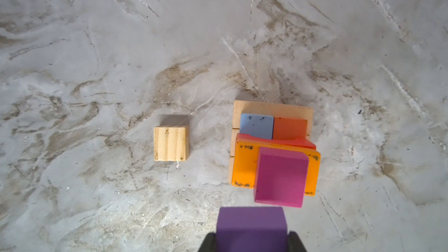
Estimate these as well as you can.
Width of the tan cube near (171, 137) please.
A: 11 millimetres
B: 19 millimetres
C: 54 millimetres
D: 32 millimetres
D
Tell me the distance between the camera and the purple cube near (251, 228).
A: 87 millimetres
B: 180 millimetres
A
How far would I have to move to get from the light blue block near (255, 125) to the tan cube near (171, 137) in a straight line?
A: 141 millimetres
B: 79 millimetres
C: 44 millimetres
B
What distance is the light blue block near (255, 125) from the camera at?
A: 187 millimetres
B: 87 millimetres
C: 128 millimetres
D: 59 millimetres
A
